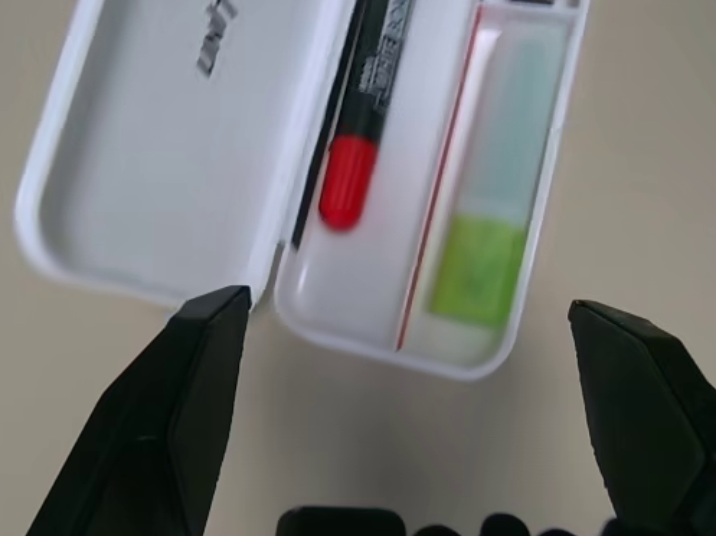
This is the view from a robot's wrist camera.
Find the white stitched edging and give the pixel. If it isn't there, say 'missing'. missing
Say the depth of the marker at pixel x=375, y=74. Use centimeters. If it isn't there, say 'missing'. 21.3 centimetres
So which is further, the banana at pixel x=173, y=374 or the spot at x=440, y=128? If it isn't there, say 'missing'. missing
What is the depth separation between the spot at x=200, y=469 and the case at pixel x=140, y=162, the farther of the two (centimeters)? If it isn't there, say 'missing'. 7.4 centimetres
